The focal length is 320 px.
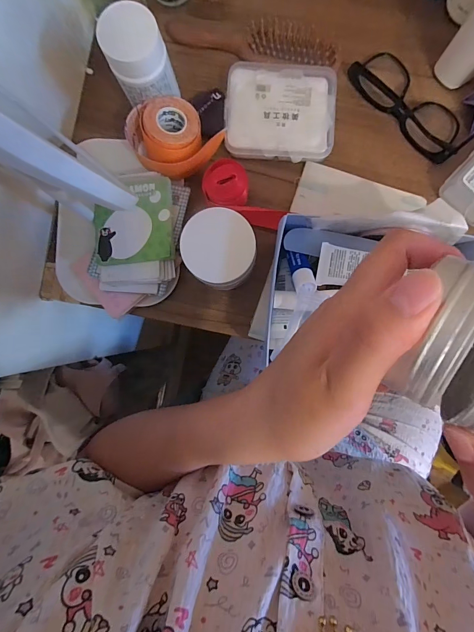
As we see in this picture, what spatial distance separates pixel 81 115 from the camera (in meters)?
0.379

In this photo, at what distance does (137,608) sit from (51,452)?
18.46 inches

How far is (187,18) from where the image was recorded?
373 mm

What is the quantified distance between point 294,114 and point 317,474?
37.2 centimetres

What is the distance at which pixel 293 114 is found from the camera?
33.5 centimetres

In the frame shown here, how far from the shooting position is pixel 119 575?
0.598 feet

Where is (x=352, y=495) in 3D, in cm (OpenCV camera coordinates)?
(10.4, 16.1, 27.4)

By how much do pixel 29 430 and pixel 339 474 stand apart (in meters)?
0.491

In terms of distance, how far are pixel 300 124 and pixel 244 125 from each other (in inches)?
2.28

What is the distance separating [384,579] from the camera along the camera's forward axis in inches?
7.53

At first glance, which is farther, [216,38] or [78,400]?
[78,400]

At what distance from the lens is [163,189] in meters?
0.331

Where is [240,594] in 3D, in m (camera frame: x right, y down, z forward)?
(0.003, 0.162, 0.180)

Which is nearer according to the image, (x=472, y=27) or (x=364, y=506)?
(x=364, y=506)

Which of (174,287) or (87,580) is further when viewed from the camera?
(174,287)

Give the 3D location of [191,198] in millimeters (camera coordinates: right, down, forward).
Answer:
(-47, -125, 351)

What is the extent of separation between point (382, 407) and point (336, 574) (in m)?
0.432

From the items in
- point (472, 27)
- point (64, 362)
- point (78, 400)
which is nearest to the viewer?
point (472, 27)

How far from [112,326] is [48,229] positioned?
0.234 meters

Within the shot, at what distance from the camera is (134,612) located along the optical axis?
158 millimetres

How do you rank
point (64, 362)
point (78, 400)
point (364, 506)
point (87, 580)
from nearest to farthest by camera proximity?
point (87, 580) → point (364, 506) → point (64, 362) → point (78, 400)

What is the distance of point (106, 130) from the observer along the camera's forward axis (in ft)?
1.273

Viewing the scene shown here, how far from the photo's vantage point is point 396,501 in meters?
0.258
